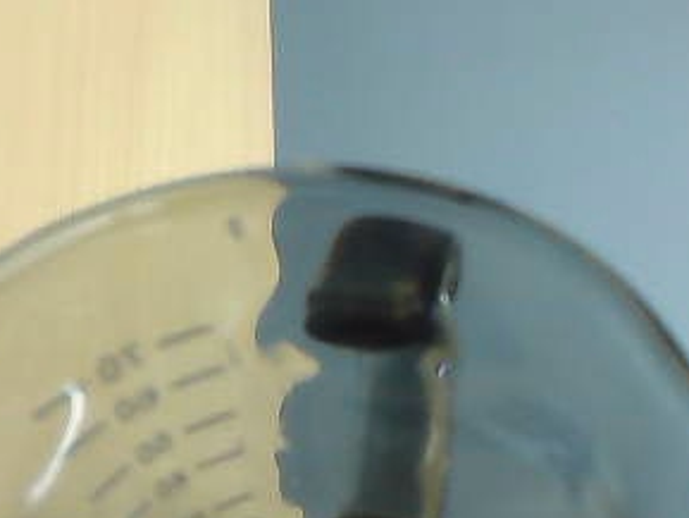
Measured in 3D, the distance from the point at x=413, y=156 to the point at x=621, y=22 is 0.45 meters.
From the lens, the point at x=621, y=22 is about 1.93 meters away.
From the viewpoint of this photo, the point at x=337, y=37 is 2.22 meters away.
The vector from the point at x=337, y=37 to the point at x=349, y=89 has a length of 0.15 meters.
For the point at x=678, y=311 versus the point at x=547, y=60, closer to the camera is the point at x=678, y=311.
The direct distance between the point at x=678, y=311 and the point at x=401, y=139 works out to 0.64 meters.
